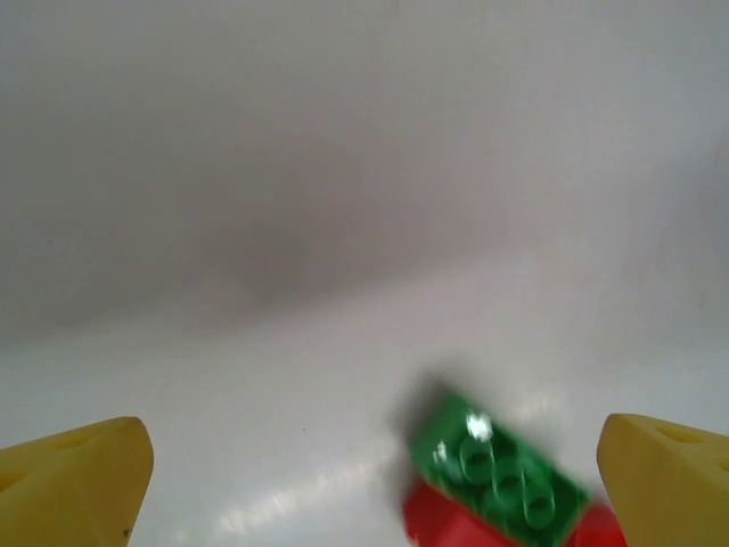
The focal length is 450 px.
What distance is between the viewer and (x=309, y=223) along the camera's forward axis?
16.8 cm

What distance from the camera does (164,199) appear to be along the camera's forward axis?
0.157 metres

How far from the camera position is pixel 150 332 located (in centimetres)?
15.7

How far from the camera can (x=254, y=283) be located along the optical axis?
0.164m

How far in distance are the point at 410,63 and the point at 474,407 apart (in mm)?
140

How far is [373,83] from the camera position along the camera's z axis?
171 millimetres

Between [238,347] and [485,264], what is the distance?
10.2 centimetres

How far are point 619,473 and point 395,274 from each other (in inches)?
4.08

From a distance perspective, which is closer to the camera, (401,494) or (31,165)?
(31,165)

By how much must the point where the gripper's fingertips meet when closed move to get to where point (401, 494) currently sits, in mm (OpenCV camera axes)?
(13, 53, 84)

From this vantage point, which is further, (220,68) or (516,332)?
(516,332)

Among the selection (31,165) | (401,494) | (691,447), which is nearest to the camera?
(691,447)

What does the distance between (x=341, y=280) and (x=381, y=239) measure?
22 mm

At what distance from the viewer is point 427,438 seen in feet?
0.563

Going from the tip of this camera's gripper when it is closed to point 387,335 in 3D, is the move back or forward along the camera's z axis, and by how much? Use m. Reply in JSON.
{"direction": "forward", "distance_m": 0.081}

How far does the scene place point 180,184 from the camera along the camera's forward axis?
158mm

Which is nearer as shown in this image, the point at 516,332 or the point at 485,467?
the point at 485,467

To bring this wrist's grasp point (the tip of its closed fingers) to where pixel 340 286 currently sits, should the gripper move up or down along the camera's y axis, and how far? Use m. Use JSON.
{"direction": "up", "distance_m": 0.030}

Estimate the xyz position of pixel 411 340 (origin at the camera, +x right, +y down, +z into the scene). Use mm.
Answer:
(18, 27, 177)

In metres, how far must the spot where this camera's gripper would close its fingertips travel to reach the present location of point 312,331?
0.079

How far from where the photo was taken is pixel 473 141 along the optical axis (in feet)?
0.591

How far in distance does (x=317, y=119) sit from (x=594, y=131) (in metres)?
0.119

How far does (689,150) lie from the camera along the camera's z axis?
0.663 feet

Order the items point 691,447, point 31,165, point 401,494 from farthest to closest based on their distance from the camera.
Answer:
1. point 401,494
2. point 31,165
3. point 691,447

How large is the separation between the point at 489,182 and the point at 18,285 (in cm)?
17.5

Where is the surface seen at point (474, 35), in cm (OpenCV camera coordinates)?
(4.4, -9.5, 17.9)

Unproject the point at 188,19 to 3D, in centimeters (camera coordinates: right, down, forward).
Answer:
(-6.3, -9.0, 15.7)
